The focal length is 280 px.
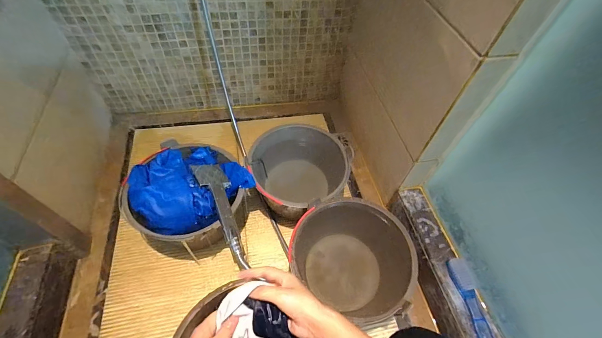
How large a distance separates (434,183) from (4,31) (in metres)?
1.055

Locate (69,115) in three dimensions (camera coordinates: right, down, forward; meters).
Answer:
(-0.651, -0.152, 0.793)

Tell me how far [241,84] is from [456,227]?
2.821 feet

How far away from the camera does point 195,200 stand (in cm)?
64.2

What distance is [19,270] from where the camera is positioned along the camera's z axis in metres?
0.624

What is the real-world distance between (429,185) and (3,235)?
1013 millimetres

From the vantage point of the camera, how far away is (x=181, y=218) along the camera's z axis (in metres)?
0.633

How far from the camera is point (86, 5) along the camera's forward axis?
75.4 centimetres

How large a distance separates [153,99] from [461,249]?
3.659 feet

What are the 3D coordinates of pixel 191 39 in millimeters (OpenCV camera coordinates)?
(-348, -413, 895)

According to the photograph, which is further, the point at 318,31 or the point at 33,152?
the point at 318,31

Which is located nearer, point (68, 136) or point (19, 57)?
point (19, 57)

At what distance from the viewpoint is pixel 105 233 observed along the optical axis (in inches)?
32.37

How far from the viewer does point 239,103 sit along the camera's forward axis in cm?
114.3

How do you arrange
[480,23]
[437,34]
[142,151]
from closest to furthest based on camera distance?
[480,23] → [437,34] → [142,151]

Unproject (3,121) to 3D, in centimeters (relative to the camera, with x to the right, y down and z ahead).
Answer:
(-60.4, -9.7, 57.2)

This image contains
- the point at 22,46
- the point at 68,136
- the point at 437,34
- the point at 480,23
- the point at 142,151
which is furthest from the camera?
the point at 142,151

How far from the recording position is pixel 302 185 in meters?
0.909

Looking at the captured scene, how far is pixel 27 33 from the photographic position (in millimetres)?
646

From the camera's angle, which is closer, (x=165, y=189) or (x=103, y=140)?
(x=165, y=189)

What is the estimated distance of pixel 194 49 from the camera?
3.039 ft

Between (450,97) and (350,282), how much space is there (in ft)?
1.590

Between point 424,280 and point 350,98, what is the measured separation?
64.2cm
